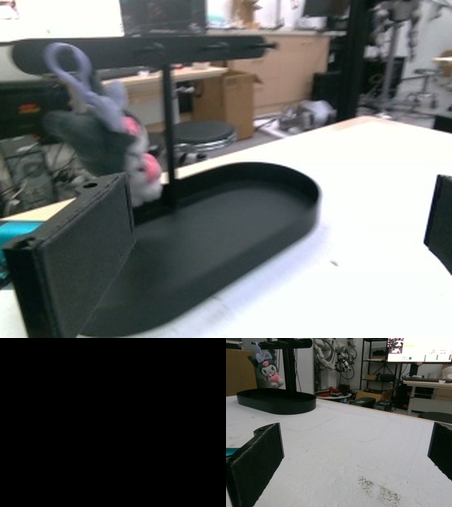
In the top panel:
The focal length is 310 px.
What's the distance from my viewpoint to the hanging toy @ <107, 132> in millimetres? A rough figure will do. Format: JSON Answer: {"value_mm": 274}
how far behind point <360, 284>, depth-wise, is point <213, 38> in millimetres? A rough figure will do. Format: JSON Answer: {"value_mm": 55}
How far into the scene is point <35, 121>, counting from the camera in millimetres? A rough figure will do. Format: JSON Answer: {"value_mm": 2454}
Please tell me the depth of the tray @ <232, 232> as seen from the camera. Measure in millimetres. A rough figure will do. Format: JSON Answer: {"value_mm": 332}
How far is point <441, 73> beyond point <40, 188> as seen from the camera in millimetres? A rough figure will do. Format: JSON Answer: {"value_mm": 2844}
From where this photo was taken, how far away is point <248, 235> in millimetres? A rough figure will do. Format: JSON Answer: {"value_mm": 325}
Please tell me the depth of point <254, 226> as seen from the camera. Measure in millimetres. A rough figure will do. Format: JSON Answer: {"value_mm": 343}
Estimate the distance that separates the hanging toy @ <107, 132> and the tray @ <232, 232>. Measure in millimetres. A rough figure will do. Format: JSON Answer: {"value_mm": 159}
